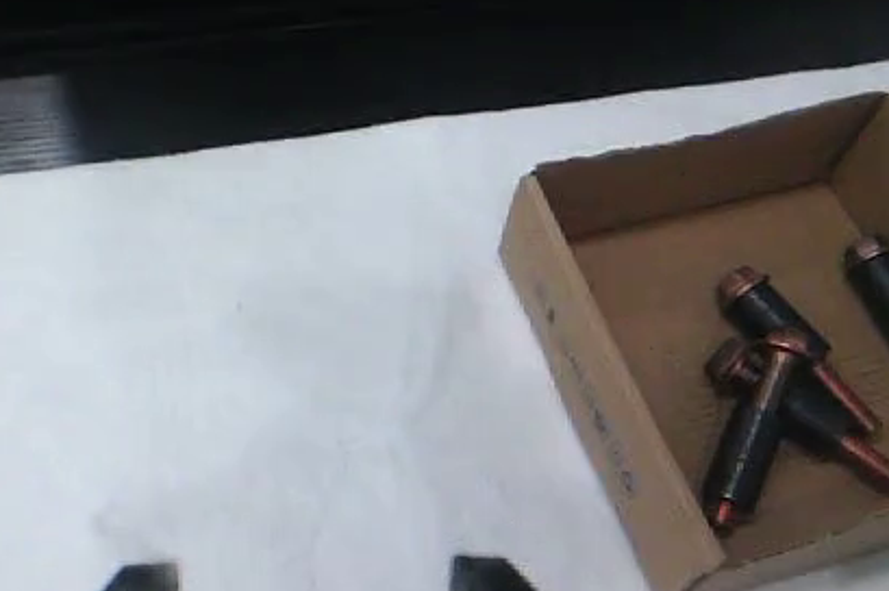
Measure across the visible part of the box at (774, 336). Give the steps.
Real size ≈ 15.9 cm
Edge pixels: (716, 135), (840, 559)
Apparent size = √((840 − 716)² + (559 − 135)²) = 442 px
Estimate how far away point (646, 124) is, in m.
0.471
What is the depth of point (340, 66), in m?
0.510
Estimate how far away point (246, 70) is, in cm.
50.8
